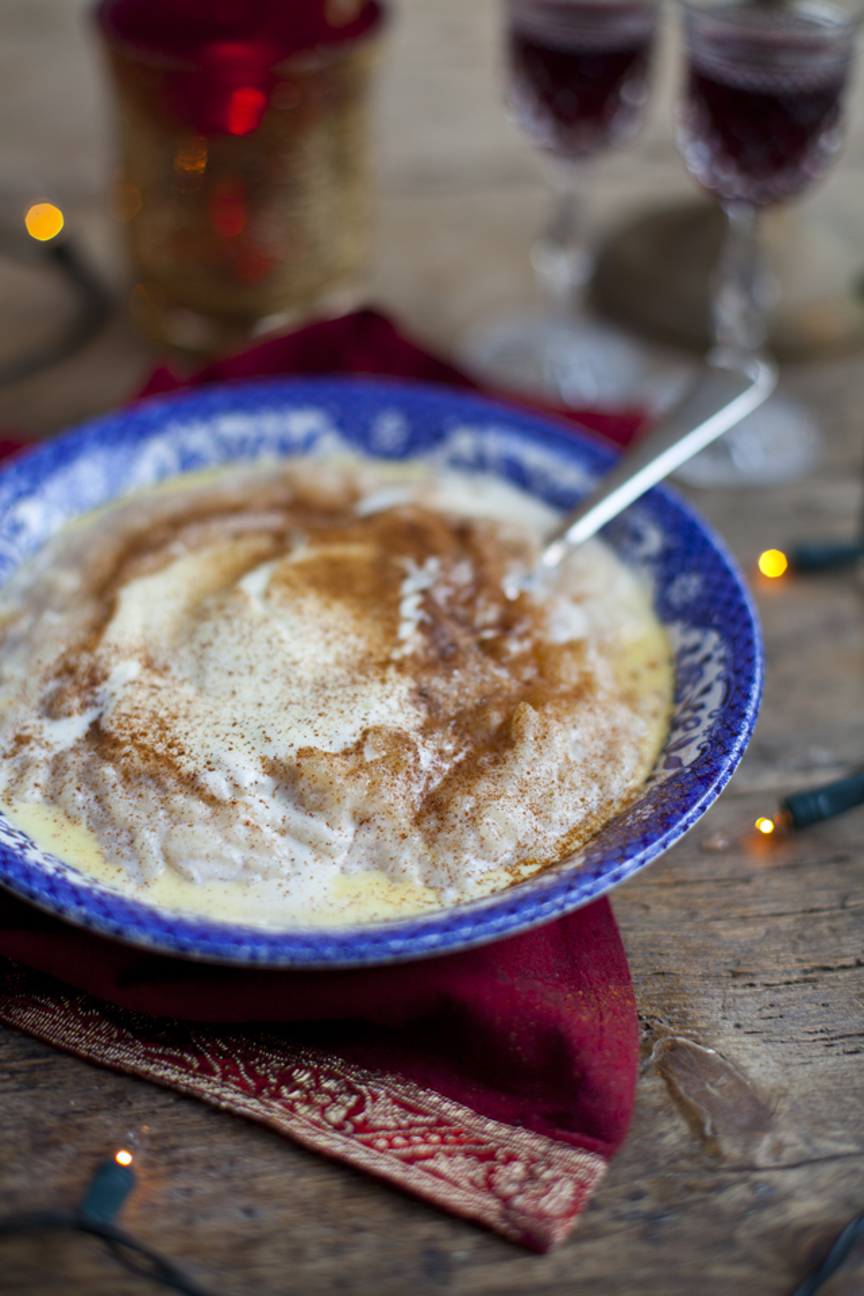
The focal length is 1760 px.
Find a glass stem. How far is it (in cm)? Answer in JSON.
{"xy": [741, 285], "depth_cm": 56.5}
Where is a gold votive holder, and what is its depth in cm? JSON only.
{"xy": [243, 196], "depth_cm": 55.5}
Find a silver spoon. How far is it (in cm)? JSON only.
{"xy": [670, 446], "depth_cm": 49.4}
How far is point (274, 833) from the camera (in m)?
0.41
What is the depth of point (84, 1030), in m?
0.41
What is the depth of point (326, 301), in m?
0.60
